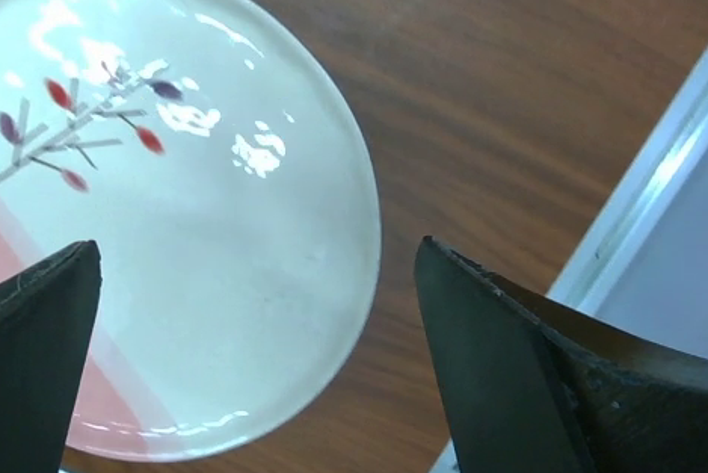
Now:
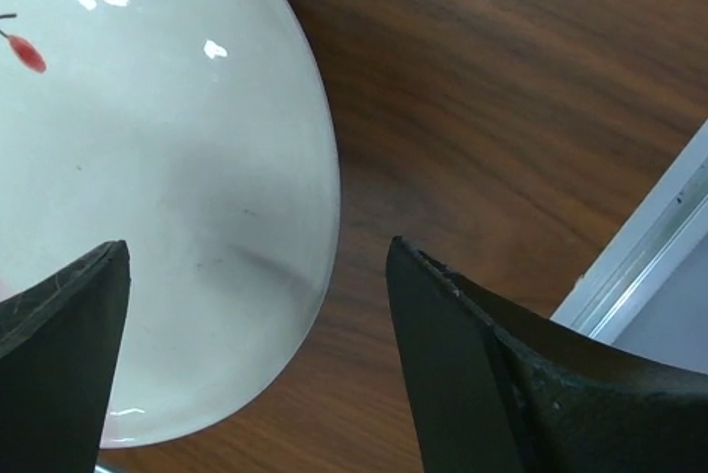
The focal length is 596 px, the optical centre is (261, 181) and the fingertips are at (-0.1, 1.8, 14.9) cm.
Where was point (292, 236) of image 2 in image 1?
[341, 274]
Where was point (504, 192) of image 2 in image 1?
[476, 248]
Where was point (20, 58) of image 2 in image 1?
[144, 144]
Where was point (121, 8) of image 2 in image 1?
[228, 112]
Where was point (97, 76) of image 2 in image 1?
[204, 159]
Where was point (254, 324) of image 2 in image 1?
[303, 350]
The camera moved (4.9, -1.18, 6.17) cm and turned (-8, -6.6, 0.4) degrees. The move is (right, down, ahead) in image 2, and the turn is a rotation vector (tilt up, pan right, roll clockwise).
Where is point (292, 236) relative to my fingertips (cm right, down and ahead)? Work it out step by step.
In image 1: (341, 274)
Lens distortion: small
With the camera's turn undone = (341, 274) rotated by (8, 6.6, -0.4) degrees = (411, 190)
Shift in x = 411 - 292 = 119 px
Pixels from centre = 411 - 261 = 150 px
Depth = (focal length · move right - pixels from centre · move ahead) / shift = (596 · 4.9 - 150 · 6.17) / 119 = (2920.4 - 925.5) / 119 = 1994.9 / 119 = 16.8 cm
Right of the camera = (x - centre x) · depth / focal length = (292 - 261) · 16.8 / 596 = 0.9 cm
Down from the camera = (y - centre y) · depth / focal length = (236 - 181) · 16.8 / 596 = 1.6 cm
Offset = (right, down, depth) - fingertips = (0.9, 1.6, 16.8) - (-0.1, 1.8, 14.9) = (1.0, -0.2, 1.9) cm
Would closing now pinch that exact spot? maybe
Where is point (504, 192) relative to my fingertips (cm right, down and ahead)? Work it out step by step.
In image 1: (476, 248)
Lens distortion: small
With the camera's turn undone = (476, 248) rotated by (8, 6.6, -0.4) degrees = (556, 164)
Shift in x = 556 - 504 = 52 px
Pixels from centre = 556 - 261 = 295 px
Depth = (focal length · move right - pixels from centre · move ahead) / shift = (596 · 4.9 - 295 · 6.17) / 52 = (2920.4 - 1820.15) / 52 = 1100.25 / 52 = 21.2 cm
Right of the camera = (x - centre x) · depth / focal length = (504 - 261) · 21.2 / 596 = 8.6 cm
Down from the camera = (y - centre y) · depth / focal length = (192 - 181) · 21.2 / 596 = 0.4 cm
Offset = (right, down, depth) - fingertips = (8.6, 0.4, 21.2) - (-0.1, 1.8, 14.9) = (8.7, -1.4, 6.3) cm
Would closing now pinch that exact spot? no
